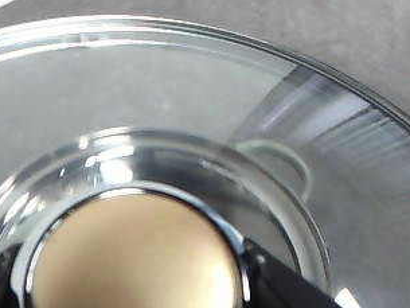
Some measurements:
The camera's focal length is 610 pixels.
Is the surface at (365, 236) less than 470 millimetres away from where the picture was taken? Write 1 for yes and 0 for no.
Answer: 1
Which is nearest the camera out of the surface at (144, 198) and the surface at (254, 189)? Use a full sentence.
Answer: Of the surface at (144, 198) and the surface at (254, 189), the shallower in depth is the surface at (144, 198).
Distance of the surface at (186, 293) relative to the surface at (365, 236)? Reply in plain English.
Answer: Straight-line distance, the surface at (365, 236) to the surface at (186, 293): 103 millimetres.
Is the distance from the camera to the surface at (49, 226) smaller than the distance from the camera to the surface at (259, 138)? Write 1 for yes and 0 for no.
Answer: 1
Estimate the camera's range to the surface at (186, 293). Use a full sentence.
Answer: The distance between the lens and the surface at (186, 293) is 106 millimetres.
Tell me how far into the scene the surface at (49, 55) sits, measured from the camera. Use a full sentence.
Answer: The depth of the surface at (49, 55) is 218 millimetres.
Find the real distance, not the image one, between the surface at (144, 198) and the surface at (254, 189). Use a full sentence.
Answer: The actual distance between the surface at (144, 198) and the surface at (254, 189) is close to 91 millimetres.
